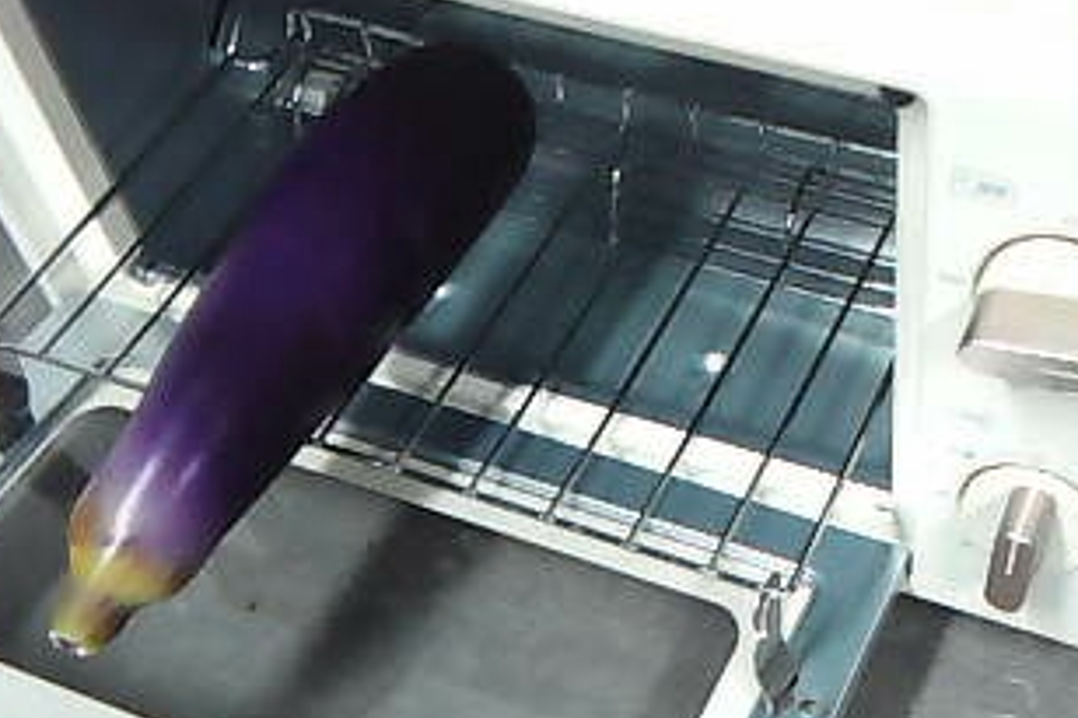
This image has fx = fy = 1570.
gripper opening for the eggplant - 4.7 centimetres
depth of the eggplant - 42.6 centimetres
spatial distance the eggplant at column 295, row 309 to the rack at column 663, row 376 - 12.6 centimetres
